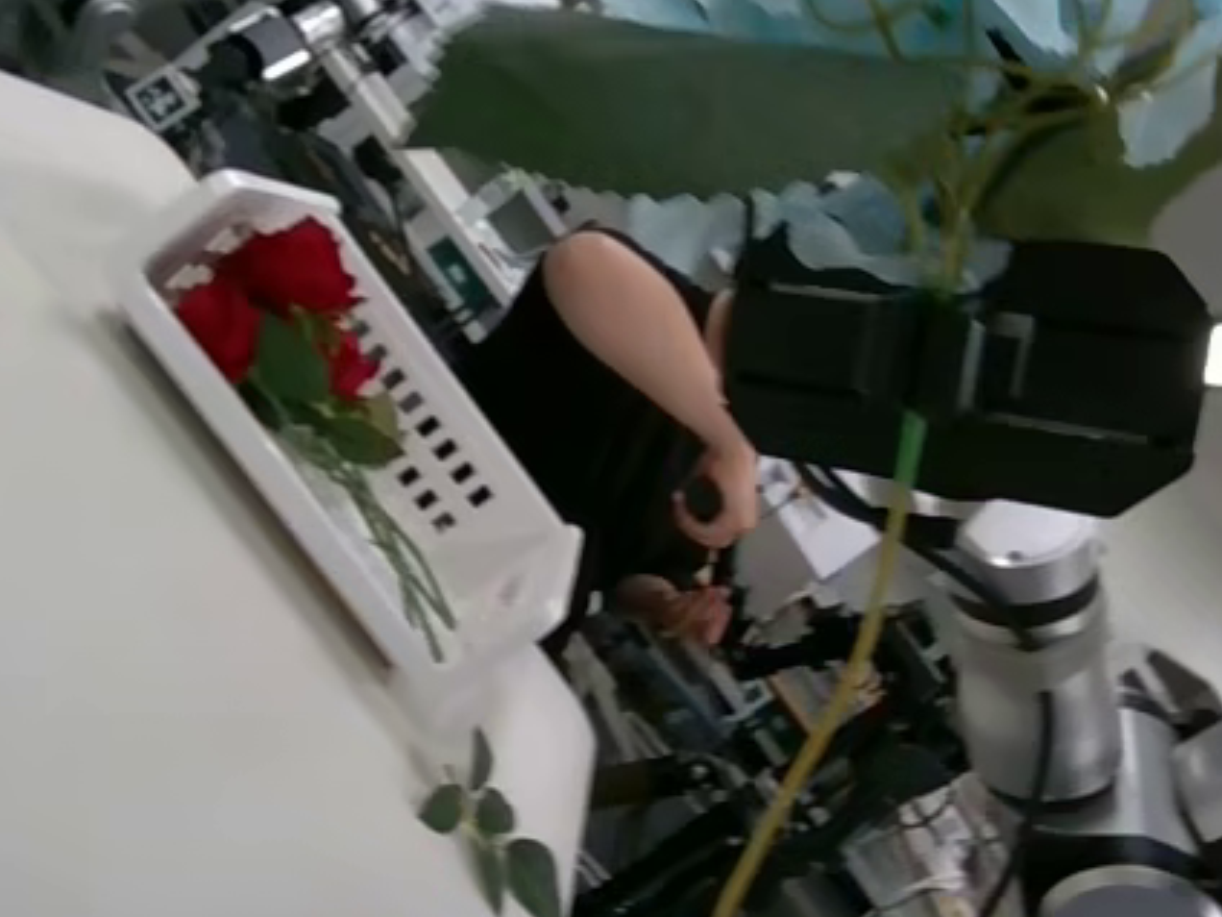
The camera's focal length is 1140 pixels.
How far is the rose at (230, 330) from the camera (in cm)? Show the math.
Real size: about 5.8 cm
Endpoints: (195, 288), (253, 357)
Size in the image = sqrt((253 - 195)^2 + (357 - 288)^2) = 90 px
Distance from the camera = focal length * real size / size in the image = 1140 * 5.8 / 90 = 73.5 cm
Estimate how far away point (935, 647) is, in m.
1.18
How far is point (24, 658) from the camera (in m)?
0.46
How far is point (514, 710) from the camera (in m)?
0.94
